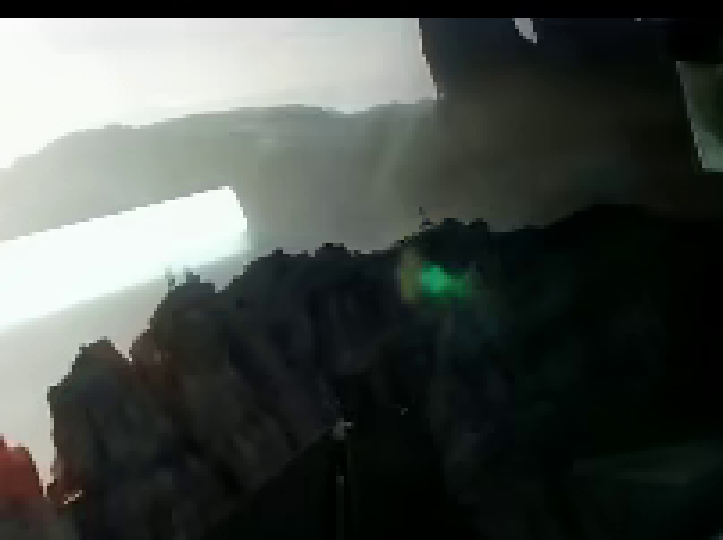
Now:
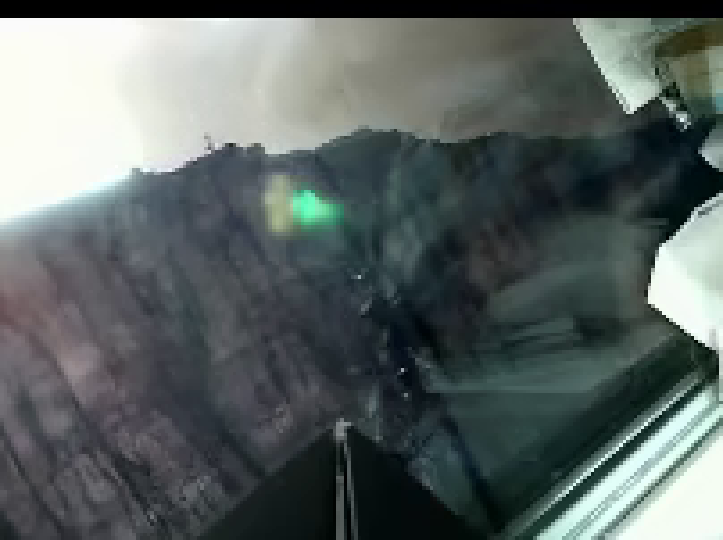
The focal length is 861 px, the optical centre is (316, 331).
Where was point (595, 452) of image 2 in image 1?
[719, 534]
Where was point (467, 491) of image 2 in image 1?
out of view
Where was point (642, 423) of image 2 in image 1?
out of view
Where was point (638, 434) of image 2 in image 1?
out of view
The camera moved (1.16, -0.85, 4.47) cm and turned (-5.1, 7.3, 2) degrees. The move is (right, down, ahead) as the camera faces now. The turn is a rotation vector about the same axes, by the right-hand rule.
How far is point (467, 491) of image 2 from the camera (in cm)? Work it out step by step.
In image 1: out of view, so can't triangulate
Depth by eye ≈ 66.2 cm
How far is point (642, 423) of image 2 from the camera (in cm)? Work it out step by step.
In image 1: out of view, so can't triangulate
Depth by eye ≈ 78.3 cm
